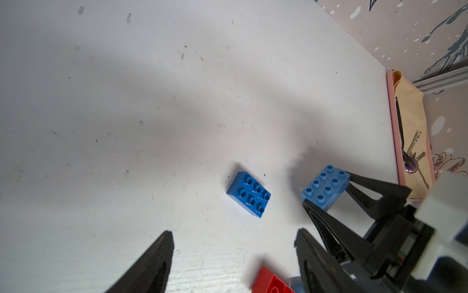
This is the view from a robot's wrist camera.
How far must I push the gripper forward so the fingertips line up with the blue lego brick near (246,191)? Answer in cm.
8.5
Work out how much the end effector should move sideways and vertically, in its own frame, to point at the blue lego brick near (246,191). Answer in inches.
right 0.6, down 1.8
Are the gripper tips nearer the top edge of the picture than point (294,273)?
yes
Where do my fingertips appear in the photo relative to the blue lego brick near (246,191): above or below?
below
